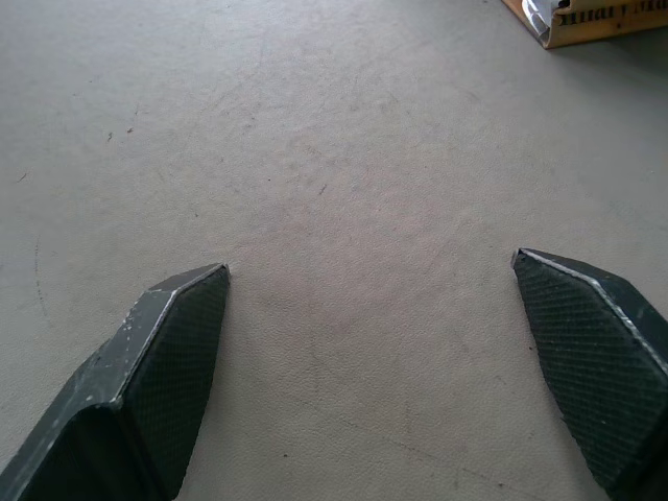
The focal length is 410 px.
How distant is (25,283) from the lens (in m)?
0.107

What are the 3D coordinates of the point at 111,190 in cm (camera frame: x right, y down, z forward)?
(-6.6, -1.8, 12.2)

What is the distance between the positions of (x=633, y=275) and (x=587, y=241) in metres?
0.013

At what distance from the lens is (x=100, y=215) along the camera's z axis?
0.385 ft

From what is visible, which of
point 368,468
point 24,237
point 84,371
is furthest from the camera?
point 24,237

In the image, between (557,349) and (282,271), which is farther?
(282,271)

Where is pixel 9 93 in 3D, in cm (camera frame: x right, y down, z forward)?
(-11.6, -5.7, 14.5)

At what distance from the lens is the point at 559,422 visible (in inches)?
3.42

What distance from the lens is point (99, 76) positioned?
0.484ft

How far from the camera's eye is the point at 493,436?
8.6 cm

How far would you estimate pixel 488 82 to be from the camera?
0.144 m

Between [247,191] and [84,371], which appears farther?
[247,191]

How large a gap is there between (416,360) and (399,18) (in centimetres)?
13.8

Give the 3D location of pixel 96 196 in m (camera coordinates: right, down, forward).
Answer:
(-0.070, -0.016, 0.121)

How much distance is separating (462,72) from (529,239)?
7.2 cm

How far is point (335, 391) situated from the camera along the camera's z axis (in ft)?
0.300

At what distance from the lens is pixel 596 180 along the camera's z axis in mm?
120

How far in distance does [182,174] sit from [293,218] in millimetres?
38

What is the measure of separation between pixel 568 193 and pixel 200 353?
0.107 metres

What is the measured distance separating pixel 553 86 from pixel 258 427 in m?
0.145

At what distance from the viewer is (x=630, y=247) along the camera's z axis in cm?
10.8

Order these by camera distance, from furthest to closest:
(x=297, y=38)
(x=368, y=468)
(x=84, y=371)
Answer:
(x=297, y=38)
(x=368, y=468)
(x=84, y=371)

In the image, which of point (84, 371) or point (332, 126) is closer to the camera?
point (84, 371)
